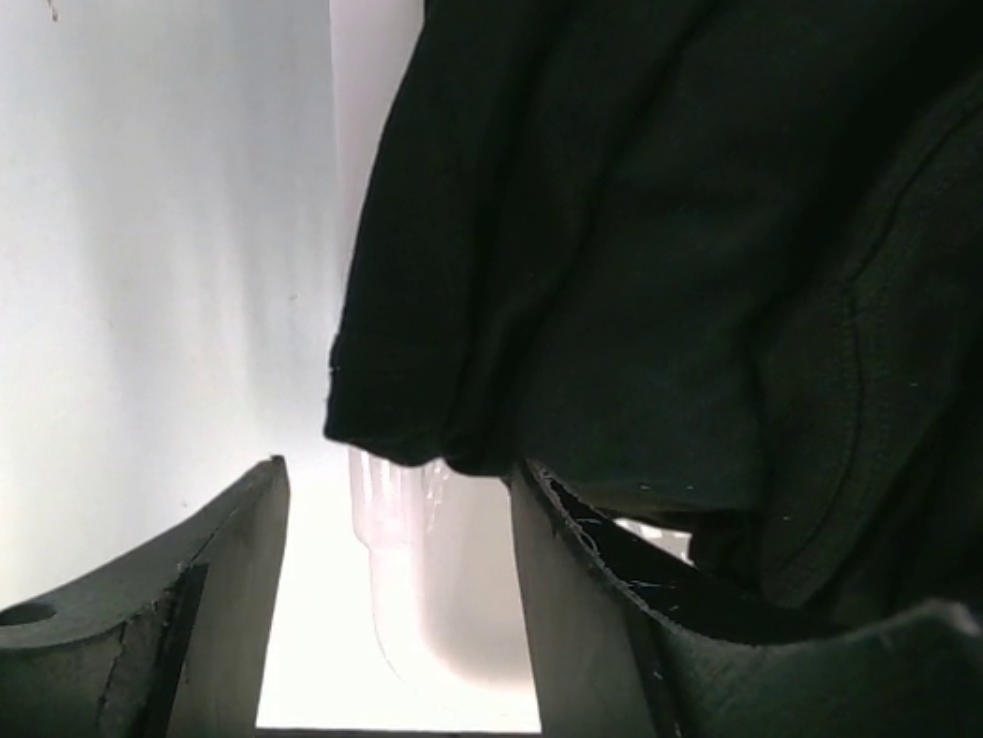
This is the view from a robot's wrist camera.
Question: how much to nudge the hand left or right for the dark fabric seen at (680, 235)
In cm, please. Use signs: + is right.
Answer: 5.6

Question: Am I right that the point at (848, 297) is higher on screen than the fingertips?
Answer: yes

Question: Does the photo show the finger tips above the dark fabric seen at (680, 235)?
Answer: no

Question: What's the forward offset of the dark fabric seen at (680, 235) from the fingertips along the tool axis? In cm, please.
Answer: 3.3

